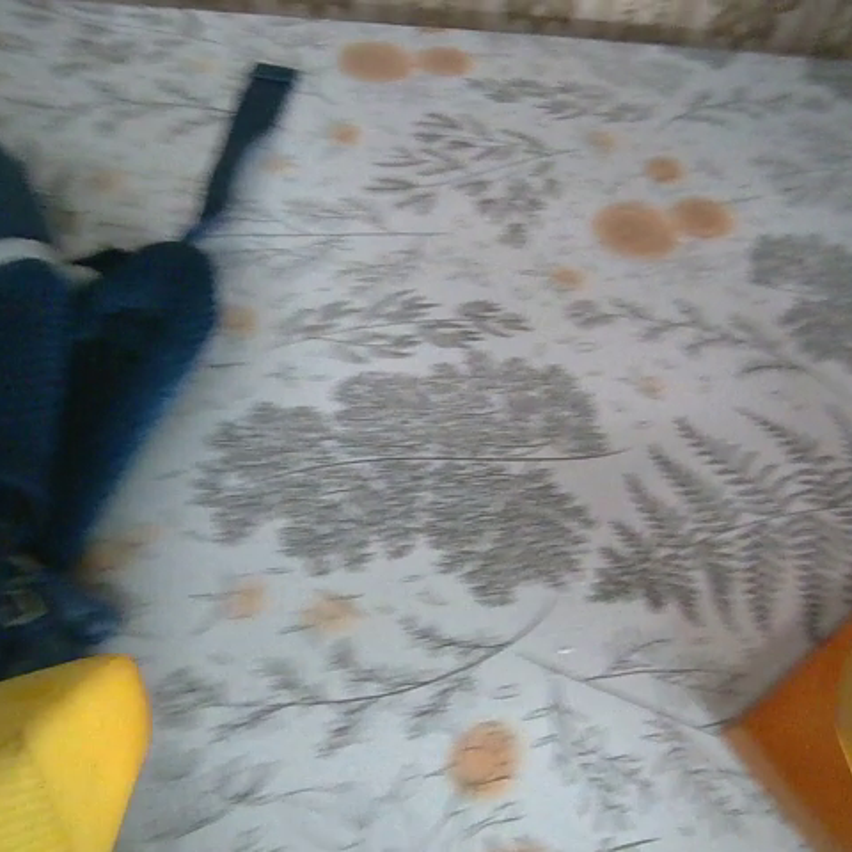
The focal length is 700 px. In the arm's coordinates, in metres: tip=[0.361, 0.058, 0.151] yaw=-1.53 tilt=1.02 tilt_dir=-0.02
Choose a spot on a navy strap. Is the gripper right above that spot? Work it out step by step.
Navy strap: pixel (272, 80)
Spot straight below the gripper: (444, 793)
Gap right in the image ≈ -0.100 m
Gap up in the image ≈ 0.336 m
Image right, in the arm's axes = (cos(yaw), sin(yaw)) = (cos(-1.53), sin(-1.53)) = (0.041, -0.999)
Image up, in the arm's axes = (-sin(yaw), cos(yaw)) = (0.999, 0.041)
Move = gap right · image right + gap up · image up = -0.100 · (0.041, -0.999) + 0.336 · (0.999, 0.041) = (0.332, 0.114) m
New position = tip + move = (0.361, 0.058) + (0.332, 0.114) = (0.693, 0.172) m
Distance to move = √(0.332² + 0.114²) = 0.351 m
Lined up (within 0.02 m)? 0.351 ≥ 0.02, so no
